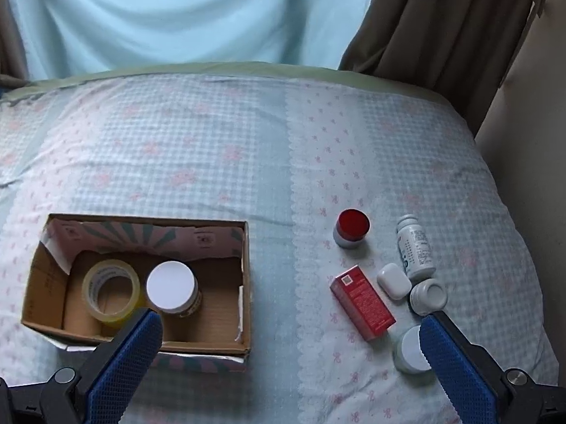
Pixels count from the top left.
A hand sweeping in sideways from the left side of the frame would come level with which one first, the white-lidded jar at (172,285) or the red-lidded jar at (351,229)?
The white-lidded jar.

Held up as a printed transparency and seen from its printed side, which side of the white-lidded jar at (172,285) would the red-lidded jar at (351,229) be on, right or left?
Right.

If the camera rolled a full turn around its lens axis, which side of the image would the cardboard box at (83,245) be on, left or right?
Left.

